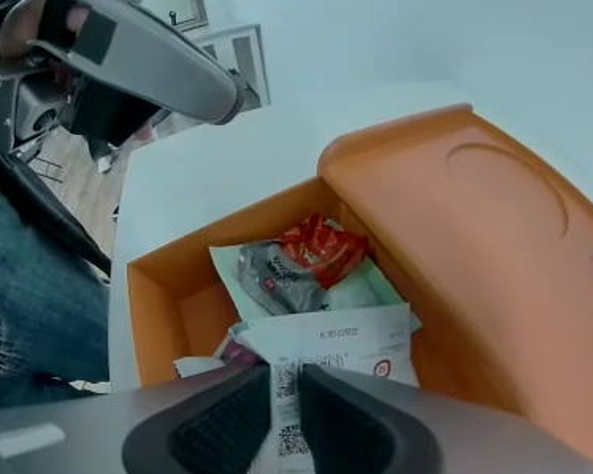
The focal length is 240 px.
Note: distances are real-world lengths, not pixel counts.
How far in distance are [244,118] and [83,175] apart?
2.789 meters

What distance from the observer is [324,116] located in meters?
0.310

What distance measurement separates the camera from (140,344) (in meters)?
0.092

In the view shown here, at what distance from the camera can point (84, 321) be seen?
21.1cm

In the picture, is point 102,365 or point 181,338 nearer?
point 181,338

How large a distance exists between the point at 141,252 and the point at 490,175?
0.887 feet

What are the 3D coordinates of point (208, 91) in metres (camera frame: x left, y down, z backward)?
(0.038, -0.064, -0.092)

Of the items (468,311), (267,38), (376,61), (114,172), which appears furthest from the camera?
(114,172)

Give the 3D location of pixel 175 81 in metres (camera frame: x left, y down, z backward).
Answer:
(0.050, -0.065, -0.085)

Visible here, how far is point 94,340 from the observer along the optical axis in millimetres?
222

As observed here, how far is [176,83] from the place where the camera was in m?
0.085

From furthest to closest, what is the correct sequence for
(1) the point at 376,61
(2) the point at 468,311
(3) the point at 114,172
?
(3) the point at 114,172 → (1) the point at 376,61 → (2) the point at 468,311

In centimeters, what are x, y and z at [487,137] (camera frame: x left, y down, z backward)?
(-13.7, -7.3, -14.0)

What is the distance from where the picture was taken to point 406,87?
368 mm

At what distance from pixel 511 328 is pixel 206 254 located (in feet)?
0.504

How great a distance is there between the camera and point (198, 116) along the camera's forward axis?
0.324 feet

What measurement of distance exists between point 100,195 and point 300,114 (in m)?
2.207

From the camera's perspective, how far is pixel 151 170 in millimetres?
269

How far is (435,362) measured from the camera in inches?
4.51

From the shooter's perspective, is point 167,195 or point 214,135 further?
point 214,135

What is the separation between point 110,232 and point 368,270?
1.871 m

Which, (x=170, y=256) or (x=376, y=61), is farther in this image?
(x=376, y=61)

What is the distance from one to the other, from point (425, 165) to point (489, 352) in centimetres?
10.1
